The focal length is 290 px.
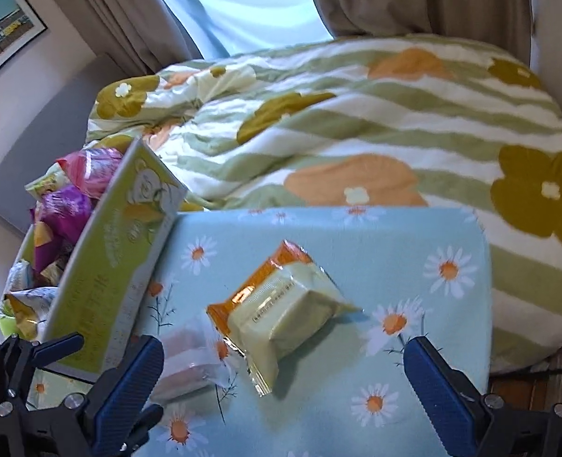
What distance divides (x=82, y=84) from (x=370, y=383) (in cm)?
173.7

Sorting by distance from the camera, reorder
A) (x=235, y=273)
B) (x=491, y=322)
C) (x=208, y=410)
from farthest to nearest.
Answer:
(x=235, y=273) > (x=208, y=410) > (x=491, y=322)

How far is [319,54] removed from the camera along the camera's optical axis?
2.862 ft

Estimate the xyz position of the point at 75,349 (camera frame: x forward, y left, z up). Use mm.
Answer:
(179, 174, -96)

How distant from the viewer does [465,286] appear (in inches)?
8.73

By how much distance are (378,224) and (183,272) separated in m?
0.24

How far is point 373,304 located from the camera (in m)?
0.25

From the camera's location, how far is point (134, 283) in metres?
0.32

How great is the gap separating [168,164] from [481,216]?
794 millimetres

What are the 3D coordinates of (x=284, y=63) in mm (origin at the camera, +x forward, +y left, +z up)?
(932, -14, 611)

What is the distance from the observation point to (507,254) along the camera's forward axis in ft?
1.23

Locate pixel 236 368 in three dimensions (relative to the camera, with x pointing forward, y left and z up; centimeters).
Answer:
(25.4, 4.4, -13.6)

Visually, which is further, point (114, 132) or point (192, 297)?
point (114, 132)

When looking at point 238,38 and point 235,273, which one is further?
point 238,38

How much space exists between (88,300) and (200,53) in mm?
1575

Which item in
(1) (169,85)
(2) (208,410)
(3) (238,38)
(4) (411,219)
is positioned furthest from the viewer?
(3) (238,38)

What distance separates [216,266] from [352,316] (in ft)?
0.55

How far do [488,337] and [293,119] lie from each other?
60.8 centimetres

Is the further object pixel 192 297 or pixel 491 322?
pixel 192 297

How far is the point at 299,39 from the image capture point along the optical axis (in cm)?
122.2

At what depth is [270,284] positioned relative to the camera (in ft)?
0.77

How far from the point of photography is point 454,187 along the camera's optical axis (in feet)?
1.57

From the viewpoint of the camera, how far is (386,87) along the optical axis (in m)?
0.64
